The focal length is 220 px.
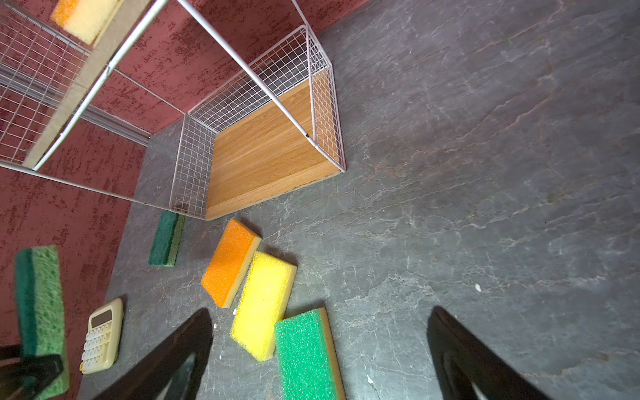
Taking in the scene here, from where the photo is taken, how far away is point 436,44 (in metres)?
0.300

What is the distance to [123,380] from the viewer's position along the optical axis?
0.201 feet

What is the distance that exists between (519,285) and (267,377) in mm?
303

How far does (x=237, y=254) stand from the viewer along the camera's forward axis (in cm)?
36.0

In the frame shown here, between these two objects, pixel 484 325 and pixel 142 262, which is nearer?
pixel 484 325

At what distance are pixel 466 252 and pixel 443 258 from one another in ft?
0.071

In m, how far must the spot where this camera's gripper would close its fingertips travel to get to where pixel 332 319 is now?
0.201

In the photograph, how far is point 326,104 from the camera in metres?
0.353

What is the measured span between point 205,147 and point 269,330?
419 millimetres

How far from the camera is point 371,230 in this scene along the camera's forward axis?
276 millimetres

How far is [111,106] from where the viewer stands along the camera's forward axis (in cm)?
67.1

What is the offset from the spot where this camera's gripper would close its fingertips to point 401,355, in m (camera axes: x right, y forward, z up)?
(0.086, 0.130, -0.101)

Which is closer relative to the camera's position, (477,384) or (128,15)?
(477,384)

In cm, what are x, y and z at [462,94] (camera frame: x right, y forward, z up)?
(17.3, 26.5, 11.0)

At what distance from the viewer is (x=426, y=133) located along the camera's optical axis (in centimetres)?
27.5

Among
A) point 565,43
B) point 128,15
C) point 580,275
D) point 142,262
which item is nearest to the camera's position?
point 128,15

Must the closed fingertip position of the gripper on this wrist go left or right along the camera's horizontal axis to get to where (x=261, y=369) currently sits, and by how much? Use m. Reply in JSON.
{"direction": "left", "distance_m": 0.073}

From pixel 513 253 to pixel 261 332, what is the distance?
0.292 metres

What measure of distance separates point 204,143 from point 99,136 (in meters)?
0.439

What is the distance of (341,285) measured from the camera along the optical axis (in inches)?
10.93

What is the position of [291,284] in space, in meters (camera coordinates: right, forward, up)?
(-0.033, 0.310, -0.117)

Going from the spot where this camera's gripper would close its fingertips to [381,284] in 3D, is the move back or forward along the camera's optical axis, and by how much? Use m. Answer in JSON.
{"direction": "forward", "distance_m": 0.159}

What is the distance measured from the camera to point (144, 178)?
689 mm

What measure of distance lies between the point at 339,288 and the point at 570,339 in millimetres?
197

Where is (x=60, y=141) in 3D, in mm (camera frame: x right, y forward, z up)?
(-259, 227, 50)

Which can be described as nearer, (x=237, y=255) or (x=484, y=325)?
(x=484, y=325)

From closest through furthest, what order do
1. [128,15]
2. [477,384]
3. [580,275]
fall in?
[477,384], [128,15], [580,275]
